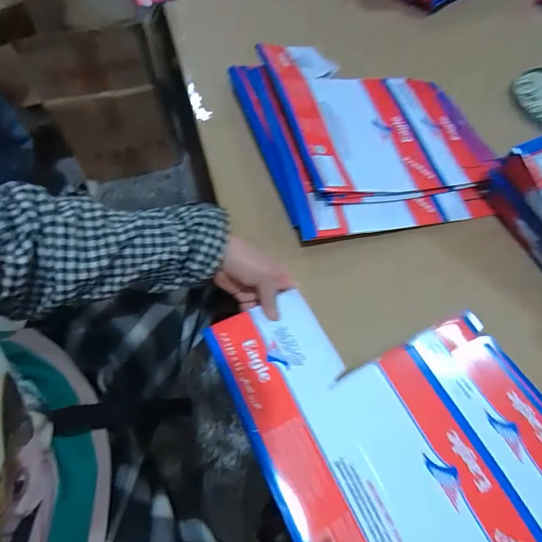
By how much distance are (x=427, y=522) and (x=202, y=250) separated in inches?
12.67

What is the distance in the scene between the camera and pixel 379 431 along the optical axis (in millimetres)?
356

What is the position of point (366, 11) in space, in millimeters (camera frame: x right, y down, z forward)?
(215, -584, 821)

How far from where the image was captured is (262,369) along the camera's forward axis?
0.374 m

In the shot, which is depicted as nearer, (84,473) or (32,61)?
(84,473)

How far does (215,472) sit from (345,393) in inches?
31.10

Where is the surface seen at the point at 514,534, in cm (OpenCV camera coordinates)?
(21.8, 23.6, 32.7)

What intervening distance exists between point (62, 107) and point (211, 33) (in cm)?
66.1

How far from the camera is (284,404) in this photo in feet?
1.173

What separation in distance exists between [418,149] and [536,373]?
33.9 centimetres

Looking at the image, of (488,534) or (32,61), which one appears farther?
(32,61)

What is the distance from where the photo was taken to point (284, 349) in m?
0.387

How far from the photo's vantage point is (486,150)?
0.569 metres

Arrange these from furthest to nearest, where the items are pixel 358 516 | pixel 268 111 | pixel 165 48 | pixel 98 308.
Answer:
pixel 165 48
pixel 268 111
pixel 98 308
pixel 358 516

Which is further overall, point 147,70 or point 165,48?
point 165,48

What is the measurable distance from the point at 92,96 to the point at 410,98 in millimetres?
1024

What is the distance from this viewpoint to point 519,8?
777 millimetres

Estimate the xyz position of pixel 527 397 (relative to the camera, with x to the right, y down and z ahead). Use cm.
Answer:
(27.8, 13.7, 39.6)

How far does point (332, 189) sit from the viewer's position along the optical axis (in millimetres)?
468

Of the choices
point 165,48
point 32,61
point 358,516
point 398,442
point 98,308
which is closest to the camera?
point 358,516

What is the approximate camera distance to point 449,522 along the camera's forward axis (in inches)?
12.80

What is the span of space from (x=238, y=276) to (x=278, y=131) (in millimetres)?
272

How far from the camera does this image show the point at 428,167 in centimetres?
53.6
